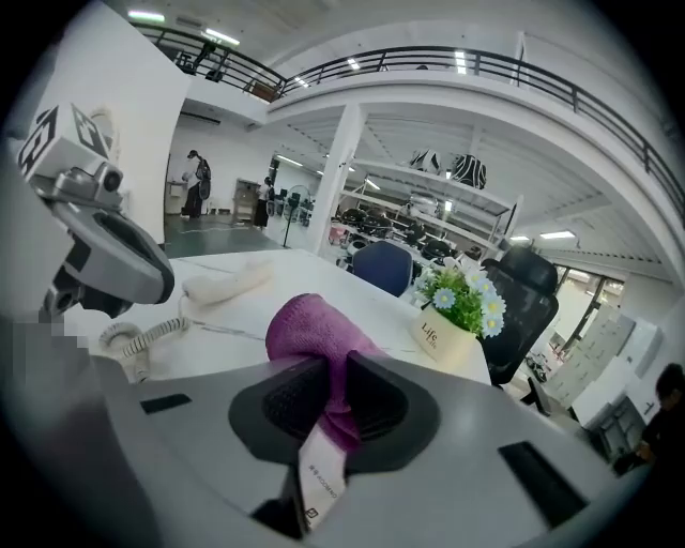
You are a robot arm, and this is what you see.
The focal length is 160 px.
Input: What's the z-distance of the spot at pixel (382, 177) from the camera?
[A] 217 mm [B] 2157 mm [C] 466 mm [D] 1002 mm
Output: B
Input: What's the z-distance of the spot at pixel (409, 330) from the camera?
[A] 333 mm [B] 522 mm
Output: A
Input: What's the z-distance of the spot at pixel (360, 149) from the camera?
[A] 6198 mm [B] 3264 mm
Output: B
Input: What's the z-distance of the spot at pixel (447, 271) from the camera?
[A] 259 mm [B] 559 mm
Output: A
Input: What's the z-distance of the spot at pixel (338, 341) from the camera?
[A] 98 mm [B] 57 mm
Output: A
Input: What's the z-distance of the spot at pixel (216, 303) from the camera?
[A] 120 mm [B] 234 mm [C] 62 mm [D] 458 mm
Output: B
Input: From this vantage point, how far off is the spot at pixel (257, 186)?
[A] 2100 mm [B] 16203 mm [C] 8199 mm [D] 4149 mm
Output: D
